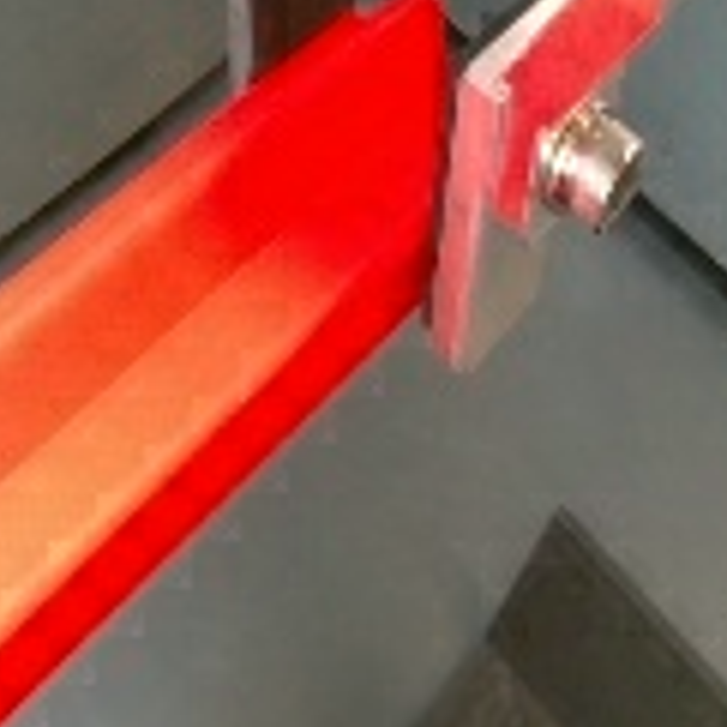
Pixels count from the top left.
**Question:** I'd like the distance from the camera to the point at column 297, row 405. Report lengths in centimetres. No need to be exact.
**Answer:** 13 cm.

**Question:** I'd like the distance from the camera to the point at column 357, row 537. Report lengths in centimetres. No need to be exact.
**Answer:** 32 cm.

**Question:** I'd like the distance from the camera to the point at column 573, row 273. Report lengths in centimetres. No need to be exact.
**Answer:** 37 cm.

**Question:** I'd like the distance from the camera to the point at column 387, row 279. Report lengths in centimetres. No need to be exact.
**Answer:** 14 cm.

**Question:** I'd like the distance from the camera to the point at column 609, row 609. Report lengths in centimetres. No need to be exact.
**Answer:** 28 cm.

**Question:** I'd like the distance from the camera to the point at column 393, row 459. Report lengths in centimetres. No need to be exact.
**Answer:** 33 cm.

